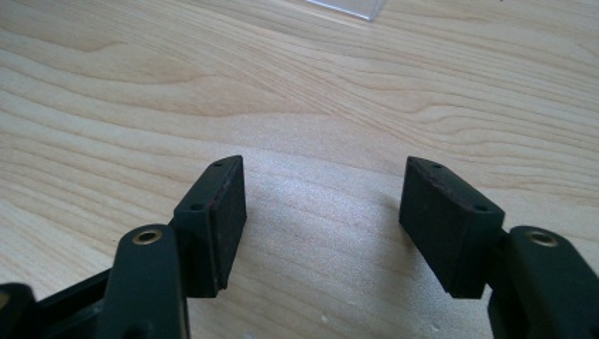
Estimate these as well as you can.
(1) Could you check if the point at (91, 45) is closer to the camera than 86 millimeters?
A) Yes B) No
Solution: B
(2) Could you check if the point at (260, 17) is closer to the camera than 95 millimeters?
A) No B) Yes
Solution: A
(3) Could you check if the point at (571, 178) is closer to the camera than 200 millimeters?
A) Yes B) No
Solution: A
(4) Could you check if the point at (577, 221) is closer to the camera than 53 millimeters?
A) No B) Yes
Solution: A
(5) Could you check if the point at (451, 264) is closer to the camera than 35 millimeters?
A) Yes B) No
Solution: B
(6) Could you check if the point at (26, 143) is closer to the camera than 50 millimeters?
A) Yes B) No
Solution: B
